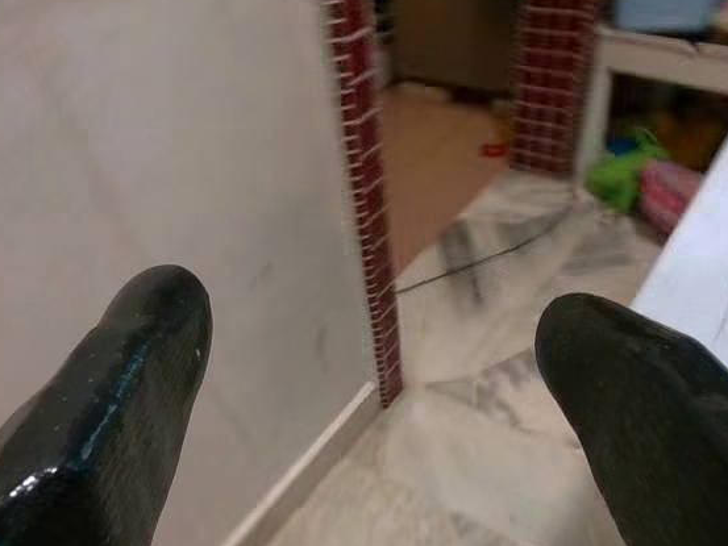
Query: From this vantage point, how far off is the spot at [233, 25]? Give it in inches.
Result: about 19.0 in
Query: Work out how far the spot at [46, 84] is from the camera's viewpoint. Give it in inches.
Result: about 14.8 in
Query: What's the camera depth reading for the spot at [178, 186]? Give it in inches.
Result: about 19.6 in
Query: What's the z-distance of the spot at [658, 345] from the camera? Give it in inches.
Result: about 3.0 in
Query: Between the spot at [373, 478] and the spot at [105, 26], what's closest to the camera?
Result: the spot at [105, 26]
